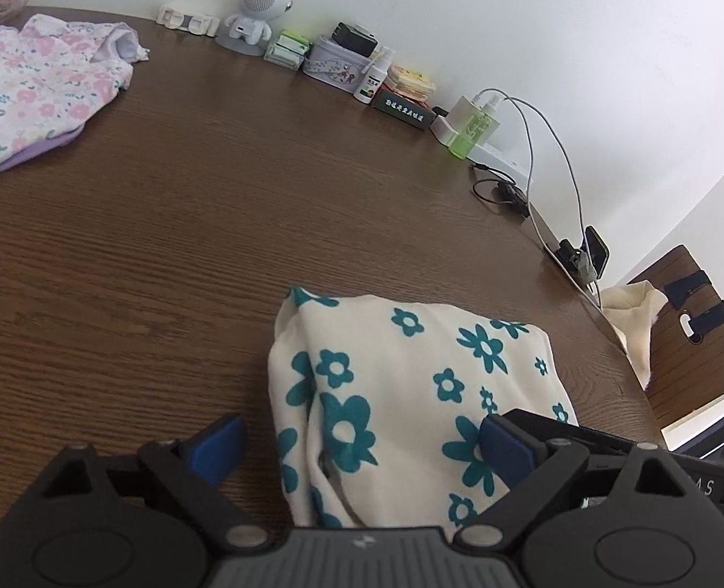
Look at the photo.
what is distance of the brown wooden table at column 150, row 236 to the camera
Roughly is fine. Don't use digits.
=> Twenty centimetres
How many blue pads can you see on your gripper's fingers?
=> There are two blue pads on my gripper's fingers.
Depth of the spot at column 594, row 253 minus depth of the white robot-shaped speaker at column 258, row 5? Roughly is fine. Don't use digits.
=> Nine centimetres
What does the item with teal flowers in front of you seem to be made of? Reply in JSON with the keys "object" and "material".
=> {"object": "item with teal flowers", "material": "fabric"}
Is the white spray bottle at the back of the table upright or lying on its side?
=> The white spray bottle is standing upright.
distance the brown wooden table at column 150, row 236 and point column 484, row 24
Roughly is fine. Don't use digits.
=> Sixty-six centimetres
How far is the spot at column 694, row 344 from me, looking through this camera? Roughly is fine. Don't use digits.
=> Sixty-seven centimetres
